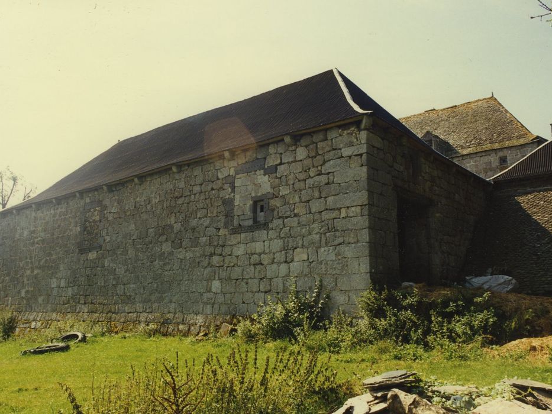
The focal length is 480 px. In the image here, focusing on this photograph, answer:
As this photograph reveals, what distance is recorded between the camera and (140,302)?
13227 millimetres

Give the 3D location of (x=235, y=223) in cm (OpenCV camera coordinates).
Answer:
(-97, 39, 1151)

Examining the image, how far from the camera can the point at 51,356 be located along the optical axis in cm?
1038

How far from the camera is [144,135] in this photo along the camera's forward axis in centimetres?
1958

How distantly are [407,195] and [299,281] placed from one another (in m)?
3.20

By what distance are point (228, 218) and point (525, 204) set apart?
8.86 metres

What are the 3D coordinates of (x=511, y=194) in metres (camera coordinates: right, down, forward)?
(7.28, -0.38, 14.83)

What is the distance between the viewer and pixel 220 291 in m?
11.4

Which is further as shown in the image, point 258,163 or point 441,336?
point 258,163

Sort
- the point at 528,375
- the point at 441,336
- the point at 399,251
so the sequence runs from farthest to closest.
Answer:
the point at 399,251, the point at 441,336, the point at 528,375

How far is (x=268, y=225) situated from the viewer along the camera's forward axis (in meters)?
10.8

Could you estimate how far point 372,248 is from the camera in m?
9.20

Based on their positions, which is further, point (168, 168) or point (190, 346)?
point (168, 168)

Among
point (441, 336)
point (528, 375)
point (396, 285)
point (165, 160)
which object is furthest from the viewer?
point (165, 160)

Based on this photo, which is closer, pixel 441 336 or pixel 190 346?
pixel 441 336

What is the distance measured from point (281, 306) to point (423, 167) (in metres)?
4.91

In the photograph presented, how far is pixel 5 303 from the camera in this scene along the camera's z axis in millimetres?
18048

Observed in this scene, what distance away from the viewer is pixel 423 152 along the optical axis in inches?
459

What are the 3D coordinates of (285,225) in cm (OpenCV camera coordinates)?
(21, 39, 1050)

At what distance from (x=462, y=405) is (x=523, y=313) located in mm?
3991

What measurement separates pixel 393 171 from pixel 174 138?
8673mm

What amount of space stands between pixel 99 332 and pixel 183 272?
127 inches

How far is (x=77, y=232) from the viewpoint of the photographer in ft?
51.4
